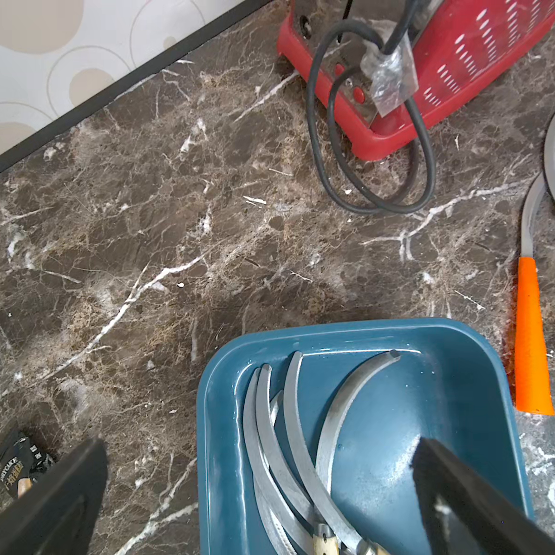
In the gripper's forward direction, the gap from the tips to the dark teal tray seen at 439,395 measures 16.2 cm.
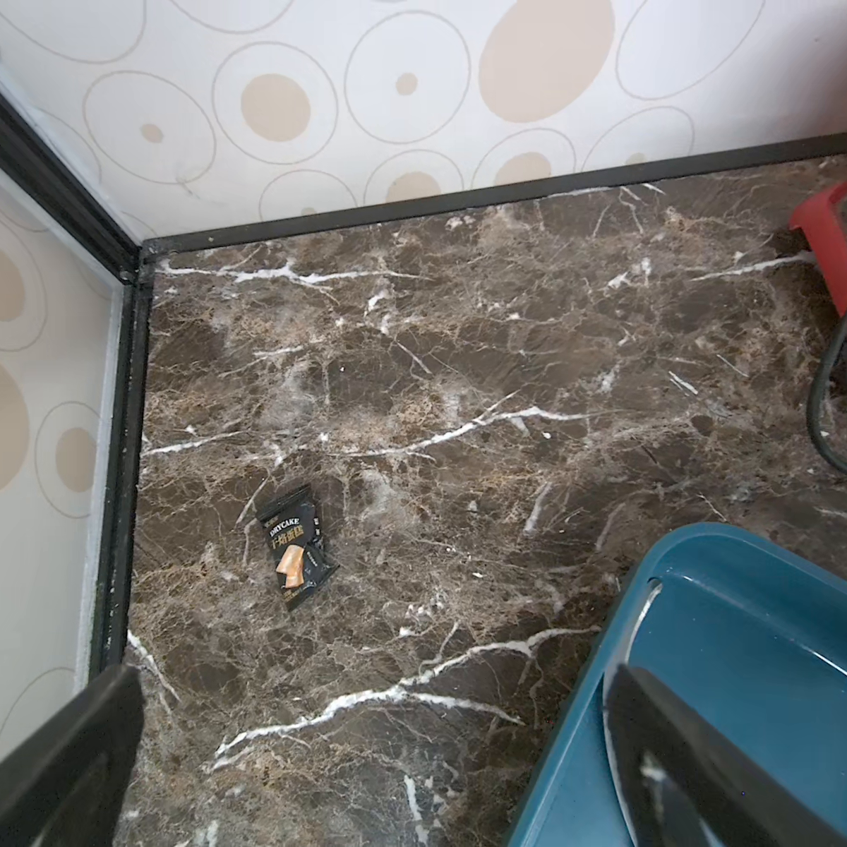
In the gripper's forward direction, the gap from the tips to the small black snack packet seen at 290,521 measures 23.9 cm.
